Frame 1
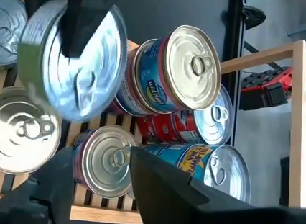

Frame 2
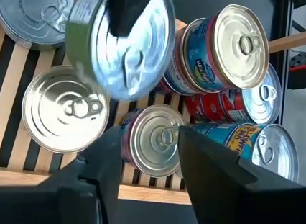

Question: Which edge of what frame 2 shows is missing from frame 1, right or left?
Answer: left

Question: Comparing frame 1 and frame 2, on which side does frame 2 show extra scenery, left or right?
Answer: left

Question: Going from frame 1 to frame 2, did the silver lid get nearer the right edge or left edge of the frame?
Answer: right edge

